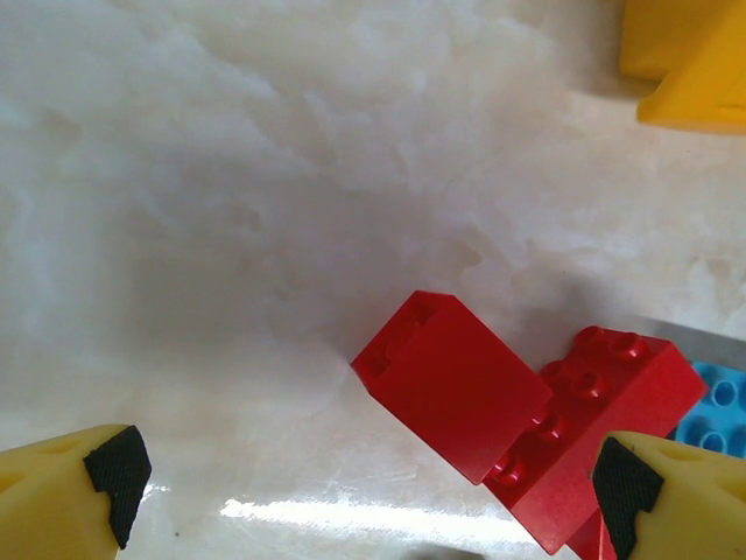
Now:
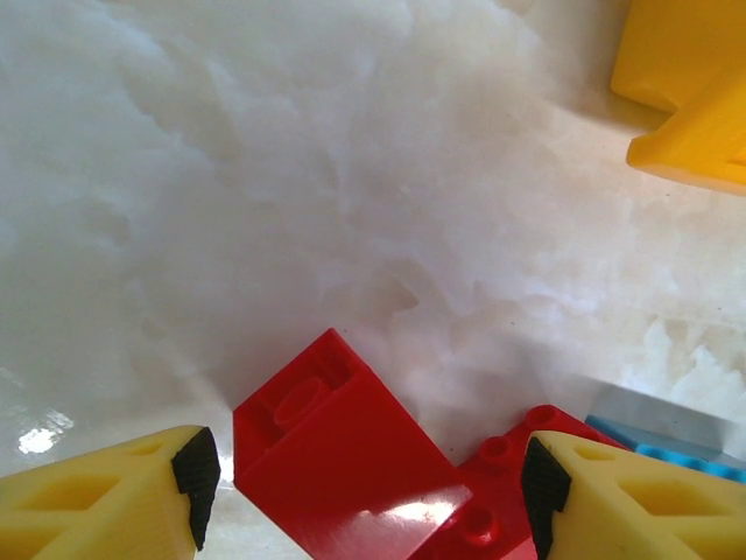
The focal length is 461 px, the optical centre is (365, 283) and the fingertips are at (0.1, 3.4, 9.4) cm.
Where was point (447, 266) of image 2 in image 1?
[501, 228]
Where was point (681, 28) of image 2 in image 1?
[666, 12]
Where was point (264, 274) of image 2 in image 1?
[359, 246]
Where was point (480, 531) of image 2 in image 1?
[551, 430]
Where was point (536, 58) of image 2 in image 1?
[553, 58]
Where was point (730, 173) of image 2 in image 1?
[725, 115]
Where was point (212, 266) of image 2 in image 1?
[322, 243]
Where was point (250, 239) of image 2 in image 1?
[347, 221]
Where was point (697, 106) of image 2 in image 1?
[681, 63]
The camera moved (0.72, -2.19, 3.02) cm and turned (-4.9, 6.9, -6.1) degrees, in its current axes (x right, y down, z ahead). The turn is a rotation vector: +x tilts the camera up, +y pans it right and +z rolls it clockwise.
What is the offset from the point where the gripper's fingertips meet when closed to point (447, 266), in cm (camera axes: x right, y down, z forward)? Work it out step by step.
Match in image 1: (501, 228)
Lens distortion: small
Corrected for the turn = (501, 228) rotated by (4.9, -6.9, 6.1) degrees = (451, 201)
Parallax in y = 201 - 266 = -65 px
Pixels from centre = 201 - 283 = -82 px
Depth = (focal length * move down - pixels from centre * move ahead) / parallax = (461 * (-2.19) - (-82) * 3.02) / (-65) = (-1009.59 - (-247.64)) / (-65) = -761.95 / (-65) = 11.7 cm
Right of the camera = (x - centre x) * depth / focal length = (447 - 365) * 11.7 / 461 = 2.1 cm
Down from the camera = (y - centre y) * depth / focal length = (266 - 283) * 11.7 / 461 = -0.4 cm
Offset = (right, down, depth) - fingertips = (2.1, -0.4, 11.7) - (0.1, 3.4, 9.4) = (2.0, -3.8, 2.3) cm
Is that point where the fingertips would close? no
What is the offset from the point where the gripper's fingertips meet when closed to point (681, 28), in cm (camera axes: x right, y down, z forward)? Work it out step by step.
Match in image 1: (666, 12)
Lens distortion: small
Corrected for the turn = (666, 12) rotated by (4.9, -6.9, 6.1) degrees = (633, 9)
Parallax in x = 633 - 681 = -48 px
Pixels from centre = 633 - 365 = 268 px
Depth = (focal length * move right - pixels from centre * move ahead) / parallax = (461 * 0.72 - 268 * 3.02) / (-48) = (331.92 - 809.36) / (-48) = -477.44 / (-48) = 9.9 cm
Right of the camera = (x - centre x) * depth / focal length = (681 - 365) * 9.9 / 461 = 6.8 cm
Down from the camera = (y - centre y) * depth / focal length = (28 - 283) * 9.9 / 461 = -5.5 cm
Offset = (right, down, depth) - fingertips = (6.8, -5.5, 9.9) - (0.1, 3.4, 9.4) = (6.7, -8.9, 0.5) cm
Is that point where the fingertips would close? no
